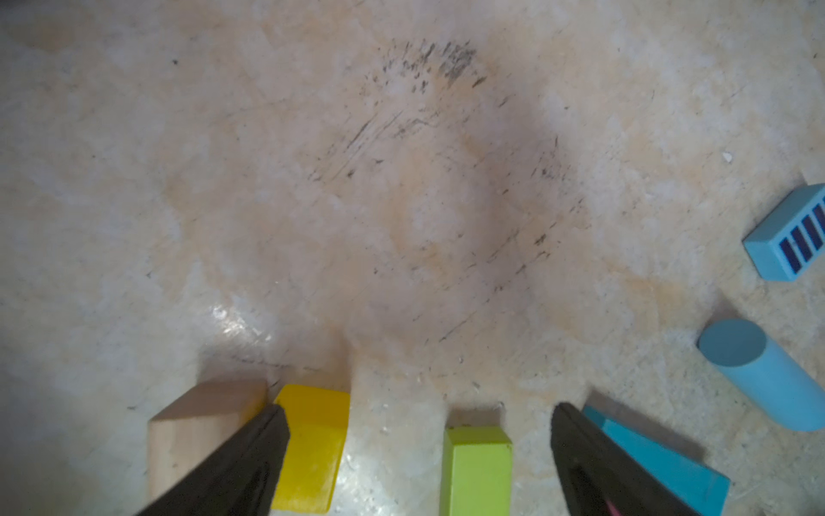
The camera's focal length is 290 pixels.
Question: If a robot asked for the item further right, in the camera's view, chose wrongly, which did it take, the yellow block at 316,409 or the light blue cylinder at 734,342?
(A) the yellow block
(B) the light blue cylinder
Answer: A

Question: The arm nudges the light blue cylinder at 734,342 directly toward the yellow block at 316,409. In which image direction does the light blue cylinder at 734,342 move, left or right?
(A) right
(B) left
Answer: B

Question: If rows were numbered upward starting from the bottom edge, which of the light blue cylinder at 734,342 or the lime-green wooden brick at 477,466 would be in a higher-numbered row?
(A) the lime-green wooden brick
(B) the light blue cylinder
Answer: B

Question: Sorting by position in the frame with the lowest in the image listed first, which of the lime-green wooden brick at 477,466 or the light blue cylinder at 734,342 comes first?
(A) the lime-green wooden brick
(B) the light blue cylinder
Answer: A

